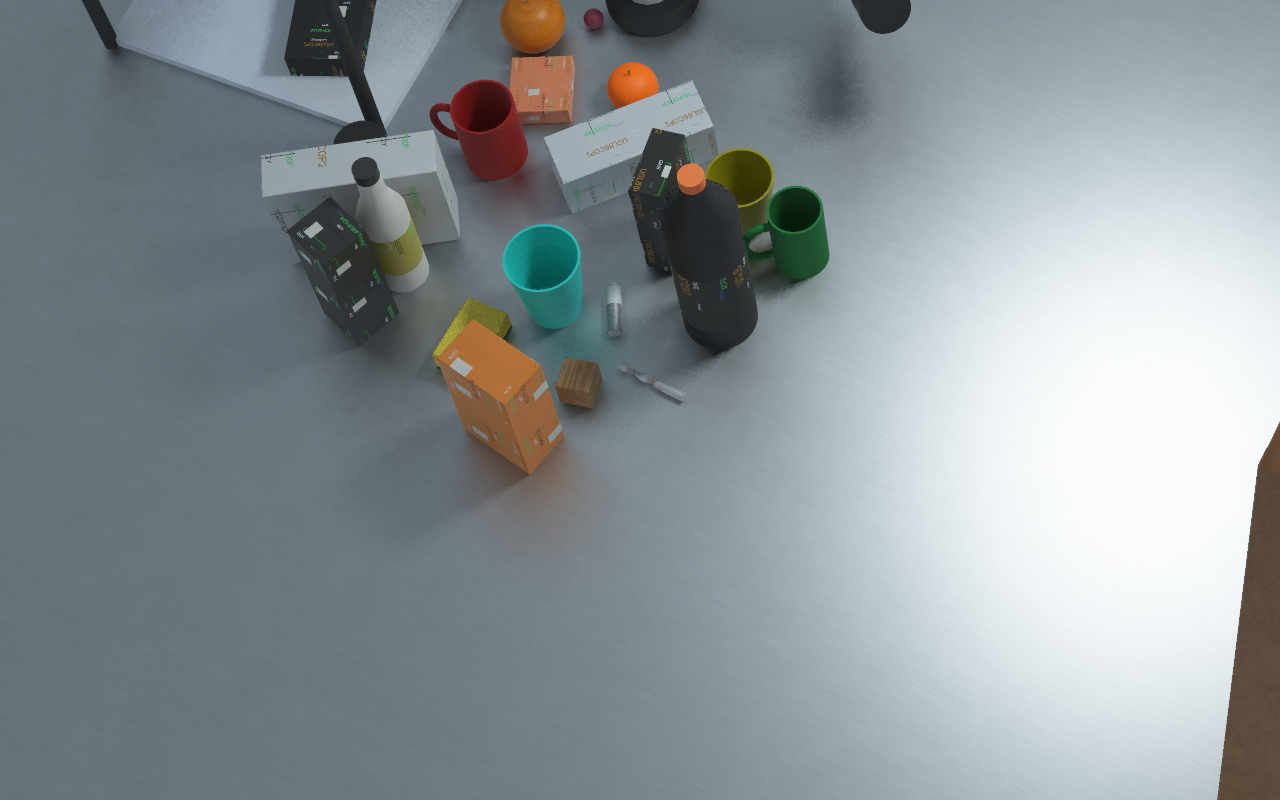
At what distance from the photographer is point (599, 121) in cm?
351.6

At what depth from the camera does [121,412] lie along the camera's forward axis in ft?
11.458

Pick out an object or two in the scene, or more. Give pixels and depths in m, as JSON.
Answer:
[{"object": "cup", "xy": [745, 183], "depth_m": 3.492}]

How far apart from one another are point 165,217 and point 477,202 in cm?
39.1

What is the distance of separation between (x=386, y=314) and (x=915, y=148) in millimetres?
665

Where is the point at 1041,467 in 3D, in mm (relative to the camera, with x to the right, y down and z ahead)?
(452, 76, 3301)

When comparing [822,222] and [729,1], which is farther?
[729,1]

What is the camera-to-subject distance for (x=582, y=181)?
3491mm

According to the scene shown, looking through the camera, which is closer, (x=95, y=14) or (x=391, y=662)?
(x=391, y=662)

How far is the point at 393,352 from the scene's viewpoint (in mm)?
3482

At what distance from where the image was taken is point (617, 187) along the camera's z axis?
3.528 meters

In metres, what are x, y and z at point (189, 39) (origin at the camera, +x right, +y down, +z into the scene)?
(-0.573, -0.458, 3.725)

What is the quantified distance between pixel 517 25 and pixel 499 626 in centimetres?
77.9

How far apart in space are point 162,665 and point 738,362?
2.452 ft

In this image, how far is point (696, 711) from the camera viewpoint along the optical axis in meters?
3.216

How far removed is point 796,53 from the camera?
142.07 inches

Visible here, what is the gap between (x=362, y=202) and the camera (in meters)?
3.378
